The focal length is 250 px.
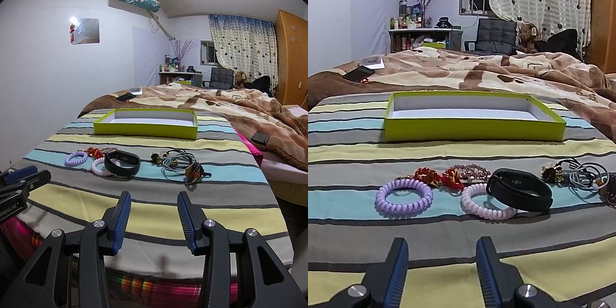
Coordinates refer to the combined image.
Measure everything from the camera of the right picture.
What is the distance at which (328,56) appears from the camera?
1.68 metres

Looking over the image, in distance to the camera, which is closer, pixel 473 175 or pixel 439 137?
pixel 473 175

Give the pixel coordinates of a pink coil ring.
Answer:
(486, 207)

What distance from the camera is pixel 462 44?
267.8cm

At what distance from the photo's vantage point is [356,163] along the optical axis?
0.911 feet

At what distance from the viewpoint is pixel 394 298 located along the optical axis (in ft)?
0.25

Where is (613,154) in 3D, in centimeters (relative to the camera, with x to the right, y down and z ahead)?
(25.6, -0.7, 35.7)

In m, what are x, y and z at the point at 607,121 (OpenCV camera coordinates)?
(0.522, -0.128, 0.764)

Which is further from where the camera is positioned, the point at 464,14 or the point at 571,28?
the point at 464,14

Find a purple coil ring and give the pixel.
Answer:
(403, 195)

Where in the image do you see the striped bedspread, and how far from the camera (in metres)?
[325,194], 0.221 metres

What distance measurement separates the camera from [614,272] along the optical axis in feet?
0.52

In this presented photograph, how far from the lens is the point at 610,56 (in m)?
1.71

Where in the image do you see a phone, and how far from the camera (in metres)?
(359,73), 0.949 metres

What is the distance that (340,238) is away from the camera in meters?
0.17

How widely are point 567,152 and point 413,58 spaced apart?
114.6 centimetres

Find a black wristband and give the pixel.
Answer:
(518,189)

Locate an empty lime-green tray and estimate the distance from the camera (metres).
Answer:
[474,120], 0.341 metres

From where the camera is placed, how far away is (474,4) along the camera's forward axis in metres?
2.57

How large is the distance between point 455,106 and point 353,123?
19.5 cm

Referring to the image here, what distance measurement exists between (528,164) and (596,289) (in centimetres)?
18.4

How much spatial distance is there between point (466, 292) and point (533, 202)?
10.6 centimetres

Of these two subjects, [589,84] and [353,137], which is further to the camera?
[589,84]
